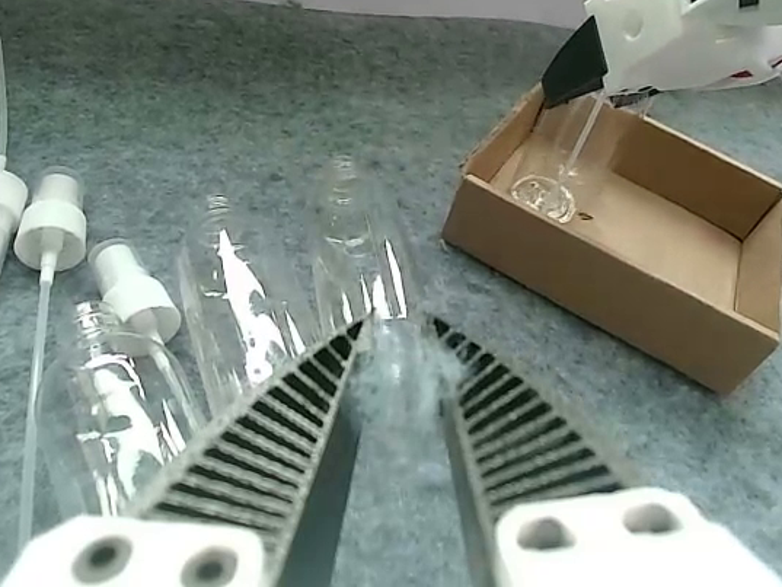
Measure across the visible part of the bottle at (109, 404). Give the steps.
Actual size: about 5.6 cm
Edge pixels: (52, 483), (155, 342)
Size in the image = sqrt((155 - 52)^2 + (483 - 342)^2) = 175 px
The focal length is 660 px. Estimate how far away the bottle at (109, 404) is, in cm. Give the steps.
Depth = focal length * actual size / size in the image = 660 * 5.6 / 175 = 21.1 cm
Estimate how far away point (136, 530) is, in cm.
7.6
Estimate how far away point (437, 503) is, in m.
0.223
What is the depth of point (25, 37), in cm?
35.2
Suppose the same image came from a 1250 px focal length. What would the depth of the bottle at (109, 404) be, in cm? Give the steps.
Depth = focal length * actual size / size in the image = 1250 * 5.6 / 175 = 40.0 cm
